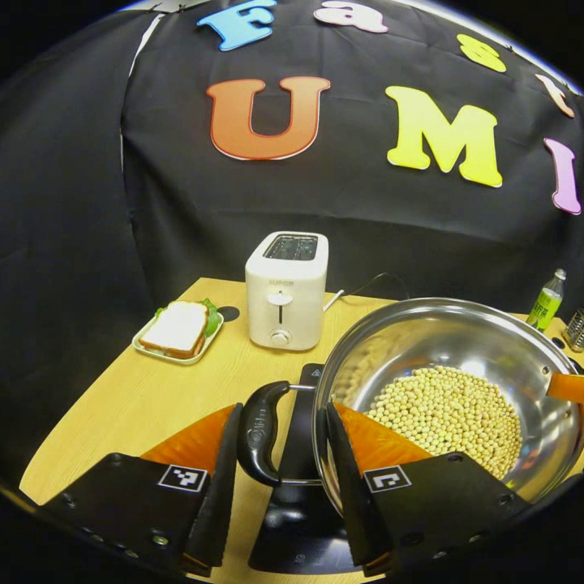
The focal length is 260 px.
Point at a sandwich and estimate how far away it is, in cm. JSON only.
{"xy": [174, 337], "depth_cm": 37.9}
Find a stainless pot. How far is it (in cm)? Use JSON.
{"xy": [427, 331], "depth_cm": 21.9}
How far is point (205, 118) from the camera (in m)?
0.47
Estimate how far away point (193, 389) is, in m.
0.32
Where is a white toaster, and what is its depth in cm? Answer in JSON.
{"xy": [285, 266], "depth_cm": 36.0}
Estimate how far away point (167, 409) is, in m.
0.28
